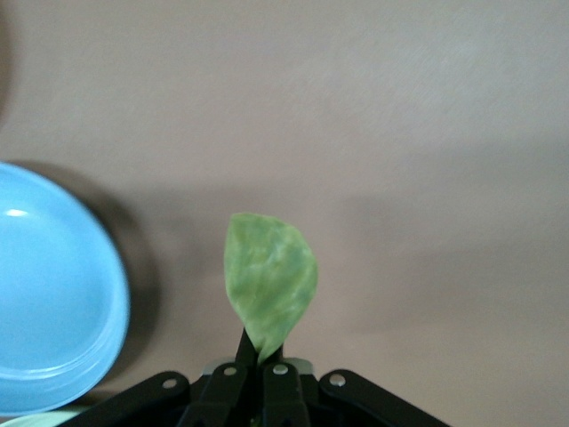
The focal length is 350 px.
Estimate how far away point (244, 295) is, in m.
0.14
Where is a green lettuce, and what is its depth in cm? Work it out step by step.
Location: (269, 261)
Opposite edges: (270, 216), (270, 354)
Size in the image = 354 − 216 = 138 px
Physical size ≈ 5.5 cm
Depth = focal length × physical size ÷ size in the image = 350 × 5.5 ÷ 138 = 13.9 cm
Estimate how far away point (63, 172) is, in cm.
25.4
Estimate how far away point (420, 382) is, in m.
0.29
